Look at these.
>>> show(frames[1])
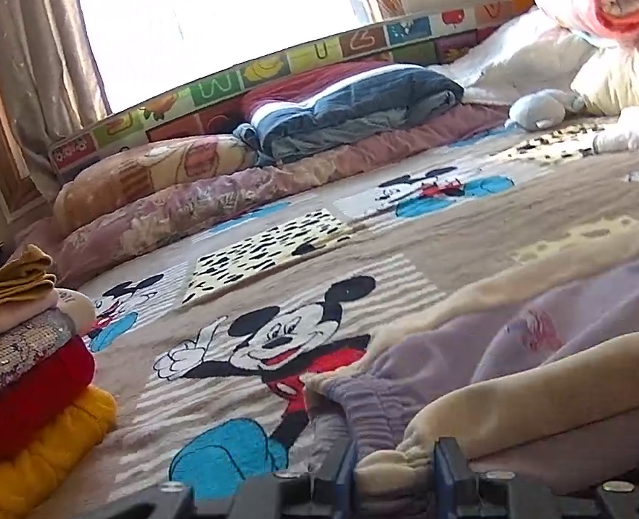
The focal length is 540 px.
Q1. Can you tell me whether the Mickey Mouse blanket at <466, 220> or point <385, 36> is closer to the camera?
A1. The Mickey Mouse blanket at <466, 220>.

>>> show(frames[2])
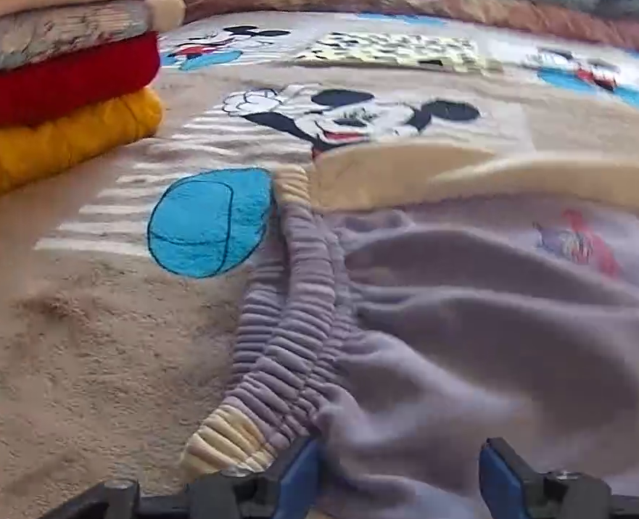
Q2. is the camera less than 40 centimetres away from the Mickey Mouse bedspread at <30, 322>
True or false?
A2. True.

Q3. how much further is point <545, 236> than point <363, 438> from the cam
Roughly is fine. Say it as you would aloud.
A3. Eleven centimetres.

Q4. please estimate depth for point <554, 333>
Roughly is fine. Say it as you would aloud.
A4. Seventeen centimetres.

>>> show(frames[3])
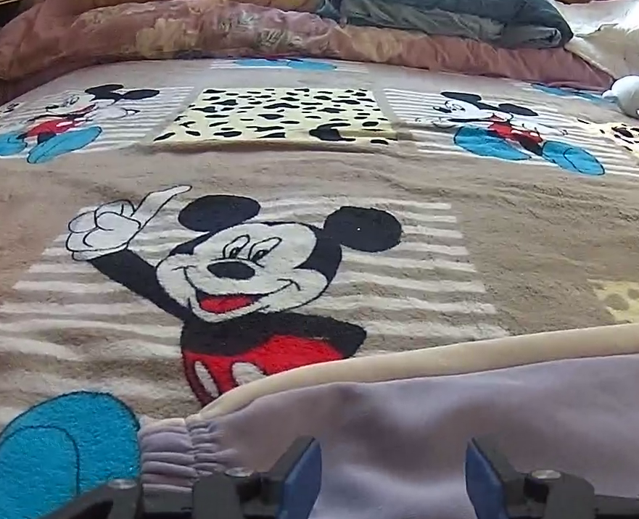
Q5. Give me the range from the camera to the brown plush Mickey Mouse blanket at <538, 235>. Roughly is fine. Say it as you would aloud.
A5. Thirty-nine centimetres.

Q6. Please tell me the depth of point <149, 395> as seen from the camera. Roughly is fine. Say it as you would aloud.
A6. Twenty-three centimetres.

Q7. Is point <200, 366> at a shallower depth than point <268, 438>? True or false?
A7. False.

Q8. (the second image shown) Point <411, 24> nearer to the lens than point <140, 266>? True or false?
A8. False.

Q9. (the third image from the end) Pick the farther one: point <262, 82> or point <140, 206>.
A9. Point <262, 82>.

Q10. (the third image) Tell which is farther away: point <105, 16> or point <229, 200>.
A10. Point <105, 16>.

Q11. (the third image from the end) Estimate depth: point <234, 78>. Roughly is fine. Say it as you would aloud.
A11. One hundred seventy-two centimetres.

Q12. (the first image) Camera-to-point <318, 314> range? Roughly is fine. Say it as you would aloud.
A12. Fifty-one centimetres.

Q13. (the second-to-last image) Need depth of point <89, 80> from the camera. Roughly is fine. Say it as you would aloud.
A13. Thirty-eight centimetres.

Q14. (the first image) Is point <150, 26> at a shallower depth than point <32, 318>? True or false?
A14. False.

